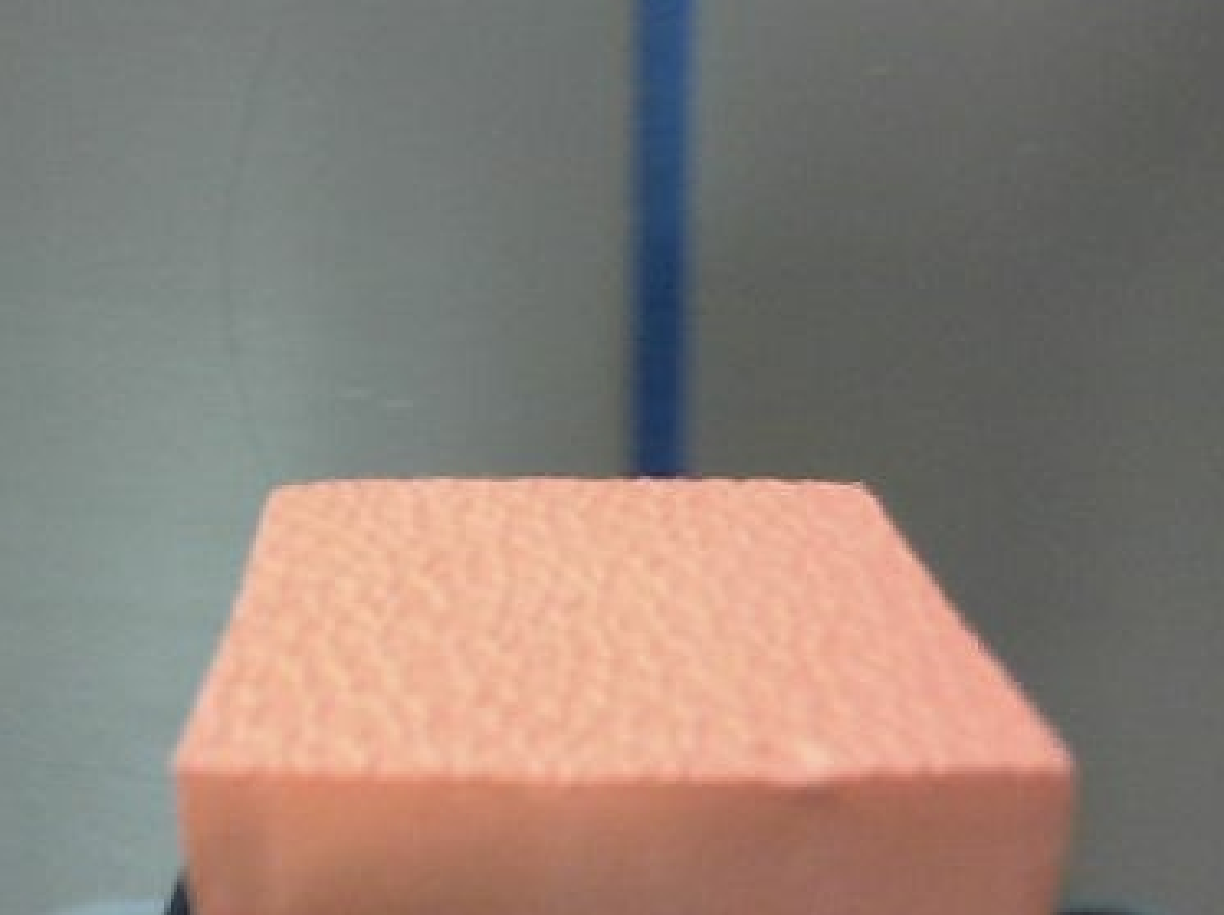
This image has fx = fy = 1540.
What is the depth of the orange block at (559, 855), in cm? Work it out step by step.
Real size ~ 5.7 cm
Edge pixels: (188, 855), (1061, 855)
Size in pixels = 1061 - 188 = 873 px
Depth = focal length * real size / size in pixels = 1540 * 5.7 / 873 = 10.1 cm
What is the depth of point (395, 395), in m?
0.268
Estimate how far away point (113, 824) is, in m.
0.287
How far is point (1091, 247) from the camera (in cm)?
24.9
